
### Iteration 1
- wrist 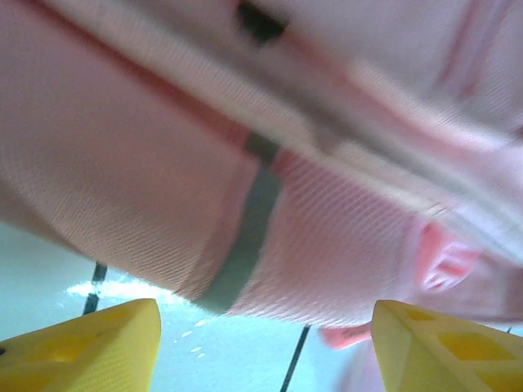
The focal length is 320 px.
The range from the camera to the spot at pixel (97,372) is 5.8 cm.
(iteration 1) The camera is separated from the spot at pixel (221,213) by 8.3 cm.

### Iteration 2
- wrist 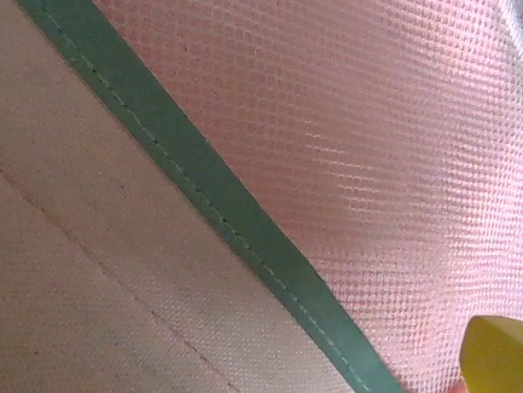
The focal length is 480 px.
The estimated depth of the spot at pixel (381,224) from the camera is 11.3 cm.

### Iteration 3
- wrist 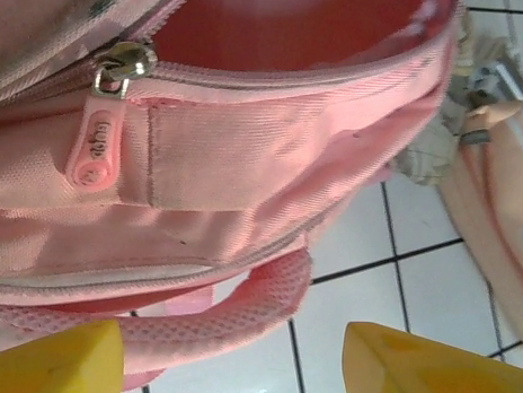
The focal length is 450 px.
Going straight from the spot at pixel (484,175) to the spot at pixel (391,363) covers 32.4 cm.
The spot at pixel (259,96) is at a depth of 11.9 cm.

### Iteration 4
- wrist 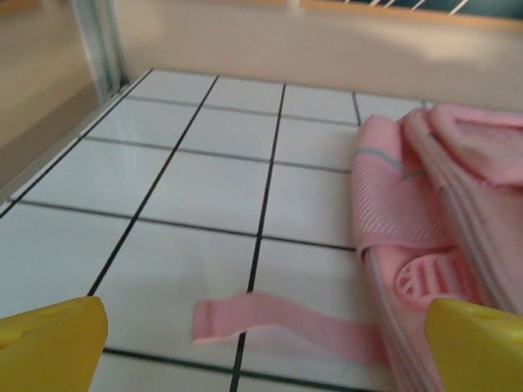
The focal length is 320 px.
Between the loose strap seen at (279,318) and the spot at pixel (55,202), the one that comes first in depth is the loose strap seen at (279,318).
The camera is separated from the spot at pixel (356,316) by 20.5 cm.
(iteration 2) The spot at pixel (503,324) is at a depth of 9.1 cm.
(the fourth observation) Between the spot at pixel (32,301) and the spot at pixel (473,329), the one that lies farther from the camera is the spot at pixel (32,301).
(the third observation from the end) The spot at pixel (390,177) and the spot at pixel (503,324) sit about 3.7 cm from each other.
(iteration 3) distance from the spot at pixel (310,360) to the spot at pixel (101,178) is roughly 22.8 cm
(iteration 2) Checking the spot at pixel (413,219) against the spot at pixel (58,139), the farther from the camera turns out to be the spot at pixel (413,219).
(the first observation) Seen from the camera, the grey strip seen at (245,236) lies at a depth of 8.6 cm.
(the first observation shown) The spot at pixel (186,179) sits 8.0 cm from the camera.
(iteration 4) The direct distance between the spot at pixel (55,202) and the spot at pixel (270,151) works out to 20.0 cm.
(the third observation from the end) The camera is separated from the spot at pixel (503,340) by 9.0 cm.
